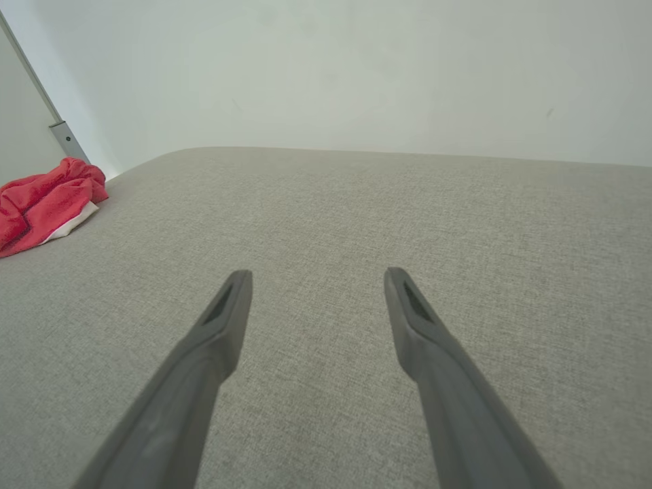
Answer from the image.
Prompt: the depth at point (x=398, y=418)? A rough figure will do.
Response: ~13 centimeters

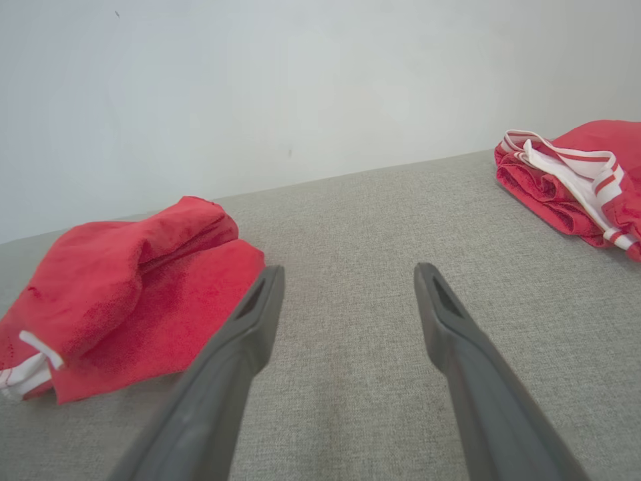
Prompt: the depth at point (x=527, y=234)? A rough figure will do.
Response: ~22 centimeters

